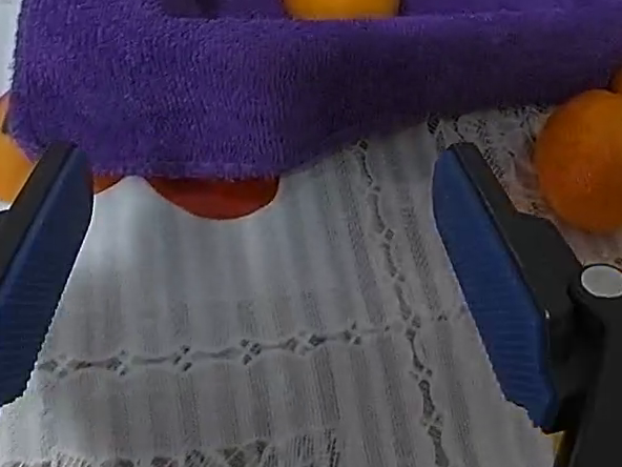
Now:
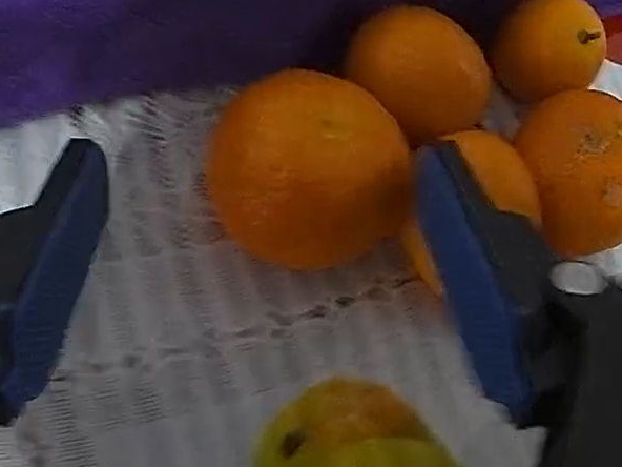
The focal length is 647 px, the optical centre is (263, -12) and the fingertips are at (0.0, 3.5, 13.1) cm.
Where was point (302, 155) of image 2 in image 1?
[615, 141]
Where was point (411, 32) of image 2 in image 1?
out of view
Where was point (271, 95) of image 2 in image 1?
[590, 104]
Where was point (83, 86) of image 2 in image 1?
[453, 100]
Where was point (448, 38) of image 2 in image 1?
out of view
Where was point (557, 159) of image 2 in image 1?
out of view
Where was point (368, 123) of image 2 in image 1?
out of view
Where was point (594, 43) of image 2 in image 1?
out of view
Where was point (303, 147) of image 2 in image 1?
[615, 136]
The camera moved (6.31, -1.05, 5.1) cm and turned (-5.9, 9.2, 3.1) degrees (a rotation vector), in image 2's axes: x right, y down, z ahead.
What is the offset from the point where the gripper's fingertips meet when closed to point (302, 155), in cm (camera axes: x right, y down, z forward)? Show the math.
In image 1: (615, 141)
Lens distortion: too large to triangulate
Estimated depth ≈ 11.6 cm
Right of the camera = (x − centre x) × depth ÷ focal length = (302 − 263) × 11.6 ÷ 647 = 0.7 cm
Down from the camera = (y − centre y) × depth ÷ focal length = (155 − (-12)) × 11.6 ÷ 647 = 3.0 cm
Offset = (right, down, depth) − fingertips = (0.7, 3.0, 11.6) − (0.0, 3.5, 13.1) = (0.7, -0.5, -1.5) cm
Between the fingers? yes
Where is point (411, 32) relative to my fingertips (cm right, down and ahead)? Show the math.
In image 1: out of view, so can't triangulate
Estimated depth ≈ 14.4 cm
Right of the camera = (x − centre x) × depth ÷ focal length = (411 − 263) × 14.4 ÷ 647 = 3.3 cm
Down from the camera = (y − centre y) × depth ÷ focal length = (32 − (-12)) × 14.4 ÷ 647 = 1.0 cm
Offset = (right, down, depth) − fingertips = (3.3, 1.0, 14.4) − (0.0, 3.5, 13.1) = (3.3, -2.5, 1.3) cm
Between the fingers? no
